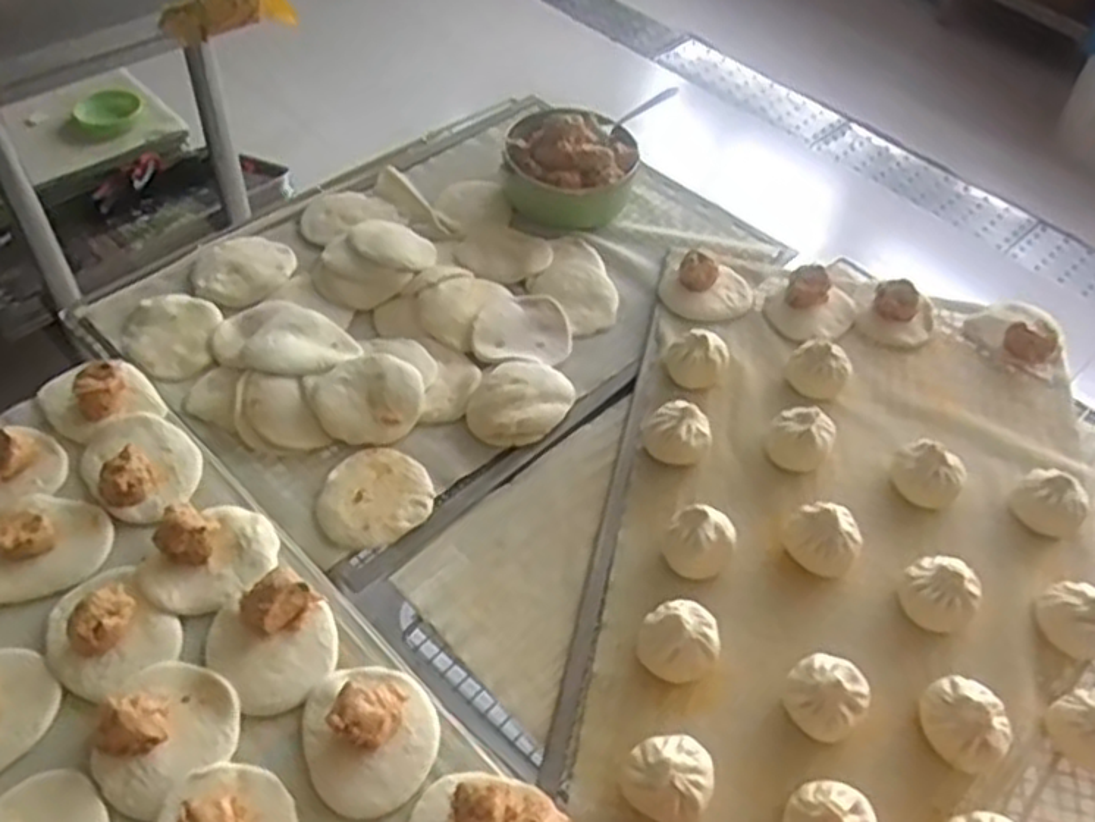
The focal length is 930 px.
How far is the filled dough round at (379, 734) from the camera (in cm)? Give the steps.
Edges: (370, 666), (370, 819)
Actual size ≈ 9.7 cm
Apparent size = 819 - 666 = 153 px
Depth = focal length · actual size / apparent size = 930 · 9.7 / 153 = 59.0 cm
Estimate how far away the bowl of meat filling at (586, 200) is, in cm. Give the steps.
Edges: (501, 168), (638, 168)
Actual size ≈ 14.8 cm
Apparent size = 638 - 501 = 137 px
Depth = focal length · actual size / apparent size = 930 · 14.8 / 137 = 100.5 cm
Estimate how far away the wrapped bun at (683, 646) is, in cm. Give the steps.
Edges: (680, 598), (680, 684)
Actual size ≈ 6.0 cm
Apparent size = 684 - 598 = 86 px
Depth = focal length · actual size / apparent size = 930 · 6.0 / 86 = 64.9 cm
